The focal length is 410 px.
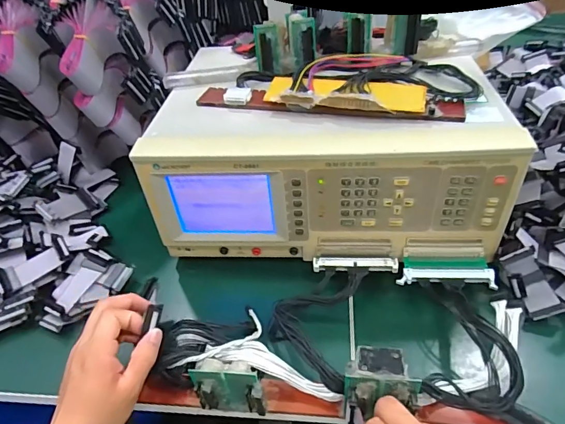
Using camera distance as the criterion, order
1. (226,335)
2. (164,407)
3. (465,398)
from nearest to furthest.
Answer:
(465,398) < (164,407) < (226,335)

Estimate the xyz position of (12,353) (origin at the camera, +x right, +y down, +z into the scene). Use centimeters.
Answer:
(-34.1, 17.9, 51.2)

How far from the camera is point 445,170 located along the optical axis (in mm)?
424

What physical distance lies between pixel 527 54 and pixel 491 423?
0.642 m

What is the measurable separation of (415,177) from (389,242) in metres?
0.103

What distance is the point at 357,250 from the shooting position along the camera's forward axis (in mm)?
515

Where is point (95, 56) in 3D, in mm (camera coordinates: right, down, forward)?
(-251, -209, 545)

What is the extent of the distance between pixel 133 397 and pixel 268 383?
5.16 inches

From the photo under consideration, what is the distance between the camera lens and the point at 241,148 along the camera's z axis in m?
0.444

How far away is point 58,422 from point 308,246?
1.027 ft

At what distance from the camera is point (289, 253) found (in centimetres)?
53.1

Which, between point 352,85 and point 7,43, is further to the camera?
point 7,43

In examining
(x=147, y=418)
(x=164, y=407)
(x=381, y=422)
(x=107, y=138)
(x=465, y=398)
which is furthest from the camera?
(x=147, y=418)

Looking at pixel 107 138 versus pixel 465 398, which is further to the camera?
pixel 107 138

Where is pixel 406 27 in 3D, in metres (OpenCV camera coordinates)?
(0.170, -0.252, 0.554)

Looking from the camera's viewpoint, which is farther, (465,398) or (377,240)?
(377,240)

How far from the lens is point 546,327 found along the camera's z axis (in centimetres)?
45.5

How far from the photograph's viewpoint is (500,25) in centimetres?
69.0

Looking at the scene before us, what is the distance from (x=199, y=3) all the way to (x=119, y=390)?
73.3 cm

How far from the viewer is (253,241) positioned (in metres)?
0.532

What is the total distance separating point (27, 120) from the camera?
755 mm

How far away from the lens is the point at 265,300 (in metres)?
0.524

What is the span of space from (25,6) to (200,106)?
0.940ft
